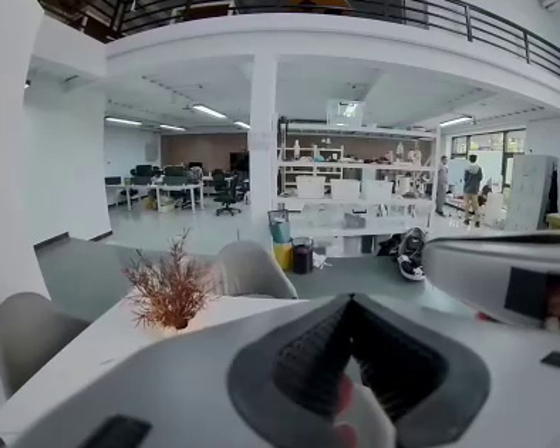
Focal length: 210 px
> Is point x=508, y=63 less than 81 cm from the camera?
no
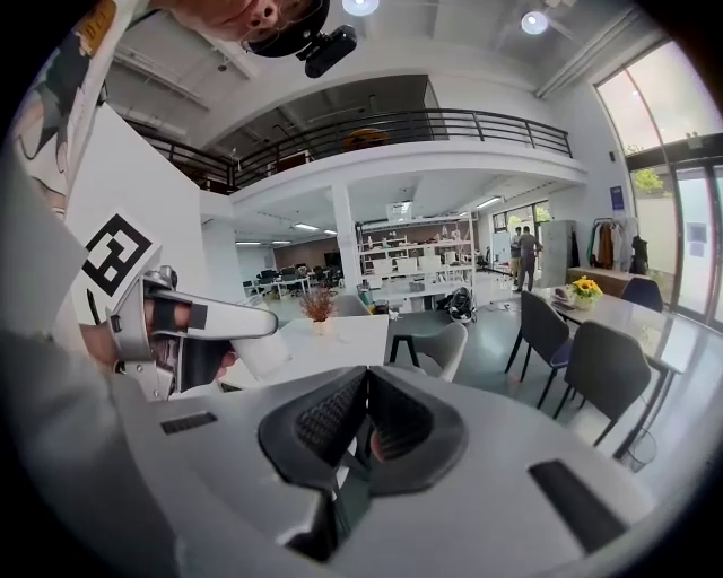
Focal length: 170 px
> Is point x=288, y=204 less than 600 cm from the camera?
yes
